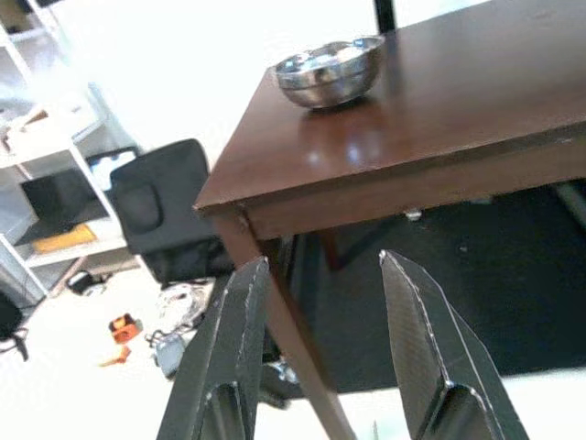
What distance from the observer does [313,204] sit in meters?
0.419

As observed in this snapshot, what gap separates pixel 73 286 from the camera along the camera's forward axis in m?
1.489

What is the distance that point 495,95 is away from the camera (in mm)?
431

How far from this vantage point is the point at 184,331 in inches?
46.24

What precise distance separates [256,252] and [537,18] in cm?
61.7

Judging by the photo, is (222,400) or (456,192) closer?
(222,400)

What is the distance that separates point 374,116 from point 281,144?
5.09 inches

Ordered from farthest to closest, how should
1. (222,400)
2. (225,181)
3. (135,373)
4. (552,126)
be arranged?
1. (135,373)
2. (225,181)
3. (552,126)
4. (222,400)

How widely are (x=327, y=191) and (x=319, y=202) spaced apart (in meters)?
0.018

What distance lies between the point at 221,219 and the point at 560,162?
0.363 metres

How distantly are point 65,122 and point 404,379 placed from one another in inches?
66.94

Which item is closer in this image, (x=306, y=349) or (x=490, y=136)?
(x=490, y=136)

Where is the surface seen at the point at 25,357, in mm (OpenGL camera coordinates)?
(-948, -482, -1297)

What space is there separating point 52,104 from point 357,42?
131.5cm

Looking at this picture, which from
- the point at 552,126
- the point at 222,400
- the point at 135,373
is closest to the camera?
the point at 222,400

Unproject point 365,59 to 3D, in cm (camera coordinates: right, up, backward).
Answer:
(9.3, 21.5, -49.9)

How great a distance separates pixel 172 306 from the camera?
1.282 m

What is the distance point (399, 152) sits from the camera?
39.1 centimetres

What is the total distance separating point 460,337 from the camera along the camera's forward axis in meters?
0.074

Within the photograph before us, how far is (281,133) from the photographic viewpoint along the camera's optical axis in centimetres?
54.3

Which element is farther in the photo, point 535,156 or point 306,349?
point 306,349

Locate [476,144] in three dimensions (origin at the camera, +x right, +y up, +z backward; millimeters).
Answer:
(173, 72, -357)

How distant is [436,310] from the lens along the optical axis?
81 millimetres
